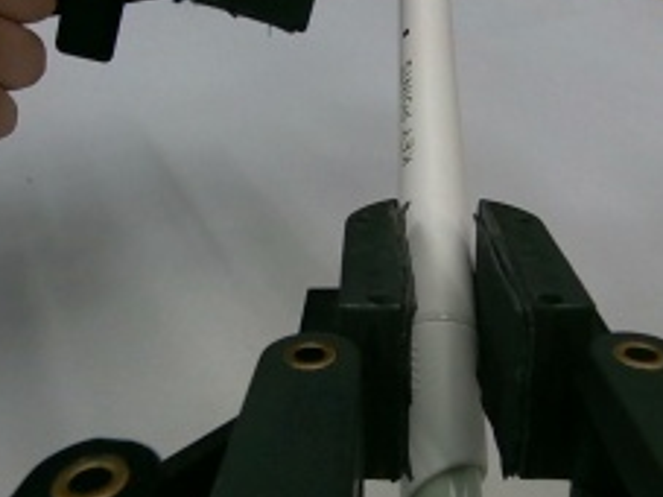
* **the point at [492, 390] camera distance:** 3.1 in.
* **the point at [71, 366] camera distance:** 8.6 in.
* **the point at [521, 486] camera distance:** 6.8 in.
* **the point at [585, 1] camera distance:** 17.3 in.
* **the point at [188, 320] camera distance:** 9.0 in.
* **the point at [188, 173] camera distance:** 11.8 in.
